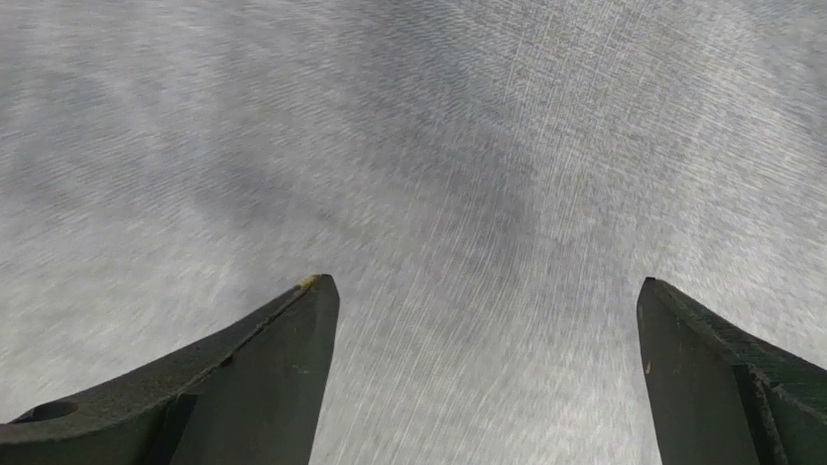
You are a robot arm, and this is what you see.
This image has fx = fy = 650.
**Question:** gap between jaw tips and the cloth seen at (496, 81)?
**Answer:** 7.0 cm

